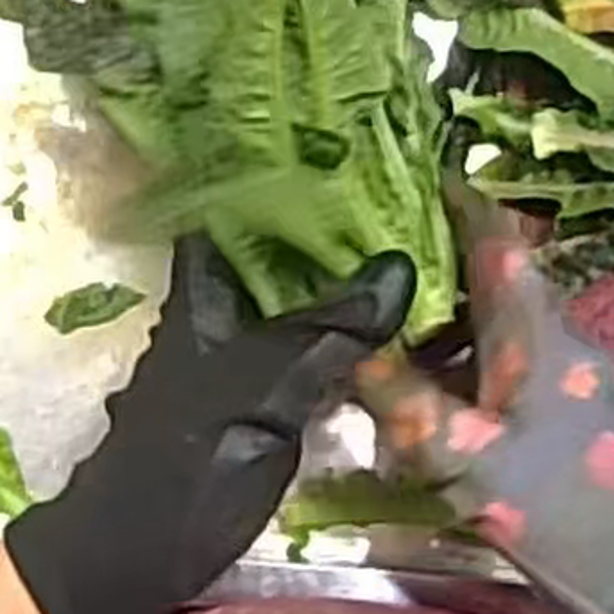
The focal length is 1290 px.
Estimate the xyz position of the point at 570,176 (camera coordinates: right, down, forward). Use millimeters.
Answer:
(100, -50, 499)

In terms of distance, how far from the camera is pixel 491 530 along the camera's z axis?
387 mm

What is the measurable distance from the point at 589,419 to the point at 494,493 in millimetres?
36

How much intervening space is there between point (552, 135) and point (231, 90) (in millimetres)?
152

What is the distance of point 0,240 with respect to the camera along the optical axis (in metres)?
0.498

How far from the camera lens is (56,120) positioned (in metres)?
0.498

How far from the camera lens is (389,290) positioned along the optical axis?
0.374 meters

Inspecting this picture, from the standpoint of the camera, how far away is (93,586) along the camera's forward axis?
1.228 feet

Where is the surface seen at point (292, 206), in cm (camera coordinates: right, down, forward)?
(-0.4, -3.1, 39.1)

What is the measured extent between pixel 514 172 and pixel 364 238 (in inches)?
4.78

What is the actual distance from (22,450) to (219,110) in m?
0.192

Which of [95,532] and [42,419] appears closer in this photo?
[95,532]

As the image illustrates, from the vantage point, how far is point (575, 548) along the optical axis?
1.239 feet

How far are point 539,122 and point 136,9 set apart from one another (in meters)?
0.164

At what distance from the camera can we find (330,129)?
40.1 centimetres

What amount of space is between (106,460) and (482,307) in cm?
12.6

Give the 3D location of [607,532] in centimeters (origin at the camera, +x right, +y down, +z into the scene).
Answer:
(8.5, 6.4, 37.7)

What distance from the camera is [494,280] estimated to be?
1.330 ft

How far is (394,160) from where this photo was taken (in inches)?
16.57
